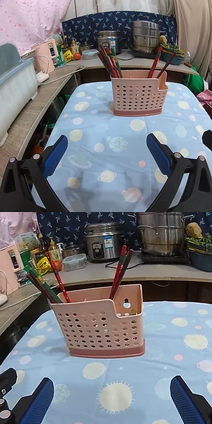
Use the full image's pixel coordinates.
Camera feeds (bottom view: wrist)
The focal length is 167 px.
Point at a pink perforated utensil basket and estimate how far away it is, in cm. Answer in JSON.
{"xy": [103, 327], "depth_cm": 33.2}
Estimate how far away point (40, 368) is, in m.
0.382
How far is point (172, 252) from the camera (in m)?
0.805
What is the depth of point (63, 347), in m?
0.434
